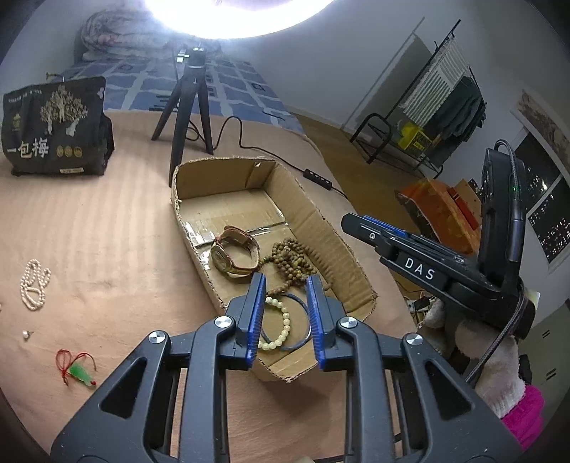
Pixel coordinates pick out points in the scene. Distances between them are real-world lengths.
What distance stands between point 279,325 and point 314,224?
0.15m

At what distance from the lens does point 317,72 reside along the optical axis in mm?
1422

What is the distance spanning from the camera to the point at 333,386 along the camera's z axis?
0.691 ft

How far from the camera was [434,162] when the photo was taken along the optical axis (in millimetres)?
2011

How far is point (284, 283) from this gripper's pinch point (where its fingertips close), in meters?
0.14

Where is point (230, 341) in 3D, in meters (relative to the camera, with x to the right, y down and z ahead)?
(-0.020, 0.043, 0.070)

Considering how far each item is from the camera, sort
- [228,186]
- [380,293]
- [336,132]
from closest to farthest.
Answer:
[228,186]
[380,293]
[336,132]

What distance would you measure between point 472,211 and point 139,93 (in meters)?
2.11

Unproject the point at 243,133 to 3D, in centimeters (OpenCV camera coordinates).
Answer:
(-9.8, -21.3, 47.2)

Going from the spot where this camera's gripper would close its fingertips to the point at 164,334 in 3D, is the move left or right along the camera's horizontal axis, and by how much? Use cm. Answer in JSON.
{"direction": "left", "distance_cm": 4.4}

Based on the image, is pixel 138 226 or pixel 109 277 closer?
pixel 109 277

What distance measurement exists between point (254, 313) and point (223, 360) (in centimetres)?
2.5

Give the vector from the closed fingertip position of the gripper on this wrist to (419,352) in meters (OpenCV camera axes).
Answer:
(0.046, 0.009, -0.076)

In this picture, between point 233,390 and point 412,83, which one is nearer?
point 233,390

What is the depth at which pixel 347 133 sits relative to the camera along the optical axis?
6.635 feet

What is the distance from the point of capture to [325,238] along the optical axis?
11.71 inches

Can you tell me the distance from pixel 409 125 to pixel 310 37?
4.006ft

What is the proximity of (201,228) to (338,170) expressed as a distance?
123.2 centimetres

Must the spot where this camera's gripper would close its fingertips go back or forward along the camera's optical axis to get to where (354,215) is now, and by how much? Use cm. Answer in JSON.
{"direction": "forward", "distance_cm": 5.6}

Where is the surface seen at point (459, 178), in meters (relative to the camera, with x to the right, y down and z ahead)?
(2.239, -0.594, 2.145)

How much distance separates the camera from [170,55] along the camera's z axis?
64.7 centimetres

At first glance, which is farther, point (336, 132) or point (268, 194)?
point (336, 132)

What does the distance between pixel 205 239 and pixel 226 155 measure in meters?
0.20

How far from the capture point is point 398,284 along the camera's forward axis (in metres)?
0.92

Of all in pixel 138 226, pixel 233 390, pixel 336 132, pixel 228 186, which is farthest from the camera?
pixel 336 132

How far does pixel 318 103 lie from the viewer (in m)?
1.69

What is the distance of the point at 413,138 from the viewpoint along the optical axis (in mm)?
1701
